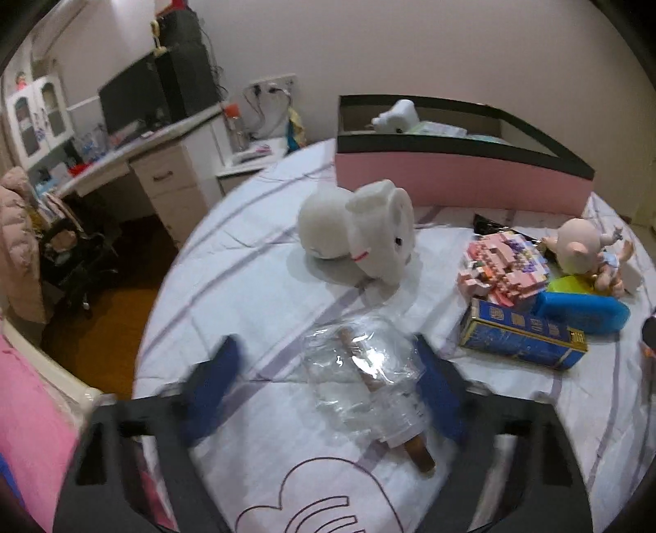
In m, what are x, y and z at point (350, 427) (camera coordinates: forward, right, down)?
(0.089, 0.012, 0.065)

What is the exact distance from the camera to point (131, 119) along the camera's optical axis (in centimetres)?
92.9

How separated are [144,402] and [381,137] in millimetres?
195

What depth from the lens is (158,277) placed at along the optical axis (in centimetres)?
125.7

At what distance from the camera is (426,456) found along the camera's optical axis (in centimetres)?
7.0

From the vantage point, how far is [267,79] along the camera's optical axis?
985 mm

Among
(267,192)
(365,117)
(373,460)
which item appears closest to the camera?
(373,460)

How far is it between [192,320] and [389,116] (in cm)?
28.5

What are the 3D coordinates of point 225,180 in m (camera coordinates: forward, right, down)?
(1.021, -0.431, -0.401)

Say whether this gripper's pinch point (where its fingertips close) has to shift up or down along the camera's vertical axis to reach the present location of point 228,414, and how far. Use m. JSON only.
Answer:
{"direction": "down", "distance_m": 0.031}

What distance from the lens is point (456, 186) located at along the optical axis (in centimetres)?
17.3

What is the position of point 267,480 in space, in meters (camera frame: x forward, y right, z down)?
(0.074, -0.022, 0.085)

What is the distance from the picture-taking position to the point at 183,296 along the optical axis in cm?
15.0

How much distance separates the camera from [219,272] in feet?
0.528

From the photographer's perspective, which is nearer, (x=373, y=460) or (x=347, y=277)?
(x=373, y=460)

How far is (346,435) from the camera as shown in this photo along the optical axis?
0.283 ft

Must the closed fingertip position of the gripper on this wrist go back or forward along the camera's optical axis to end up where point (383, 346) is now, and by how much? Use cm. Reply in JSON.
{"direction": "back", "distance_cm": 2.2}

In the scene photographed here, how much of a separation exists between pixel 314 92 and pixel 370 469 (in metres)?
1.369

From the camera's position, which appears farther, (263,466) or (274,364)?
(274,364)

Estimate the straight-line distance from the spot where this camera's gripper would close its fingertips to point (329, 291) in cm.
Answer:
2.5

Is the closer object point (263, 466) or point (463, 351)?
point (263, 466)

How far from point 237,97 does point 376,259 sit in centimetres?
138.5

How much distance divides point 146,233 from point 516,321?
2.151 metres

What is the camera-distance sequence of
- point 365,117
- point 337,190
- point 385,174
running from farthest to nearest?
point 365,117 → point 385,174 → point 337,190

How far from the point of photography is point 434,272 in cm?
14.1

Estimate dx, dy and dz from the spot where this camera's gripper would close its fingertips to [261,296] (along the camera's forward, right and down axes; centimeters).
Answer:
(1.2, -3.5, -1.9)

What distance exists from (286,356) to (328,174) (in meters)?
0.190
